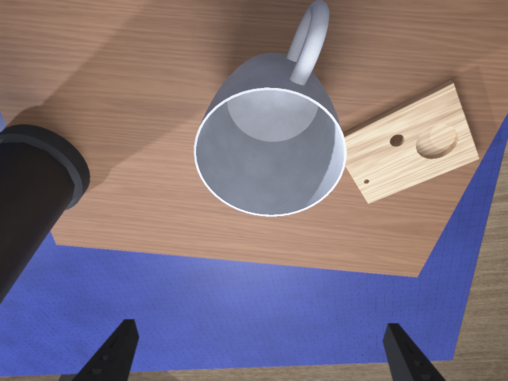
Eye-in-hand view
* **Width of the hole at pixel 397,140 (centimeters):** 1.2 cm
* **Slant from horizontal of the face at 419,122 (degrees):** 0 degrees
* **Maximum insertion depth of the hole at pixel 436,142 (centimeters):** 0.6 cm
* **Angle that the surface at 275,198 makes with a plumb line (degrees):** 2 degrees
